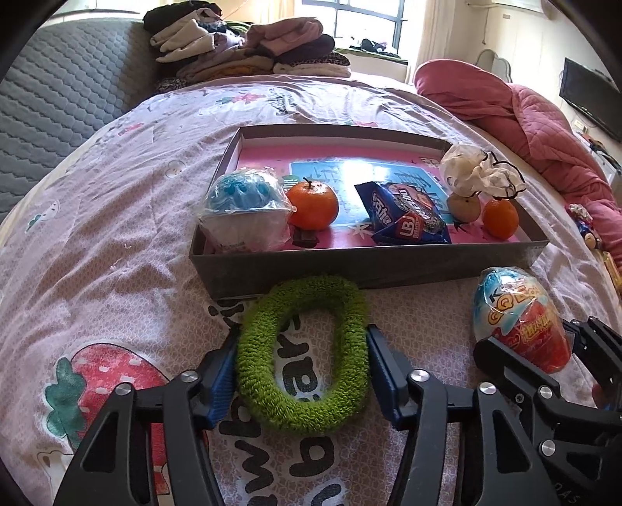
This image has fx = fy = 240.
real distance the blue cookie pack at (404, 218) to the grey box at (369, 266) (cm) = 4.2
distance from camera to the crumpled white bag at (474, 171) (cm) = 15.4
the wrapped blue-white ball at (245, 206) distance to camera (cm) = 10.2
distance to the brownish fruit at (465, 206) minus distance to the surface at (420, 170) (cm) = -7.9
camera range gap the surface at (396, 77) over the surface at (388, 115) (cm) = 160.9
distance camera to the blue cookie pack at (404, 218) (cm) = 13.9
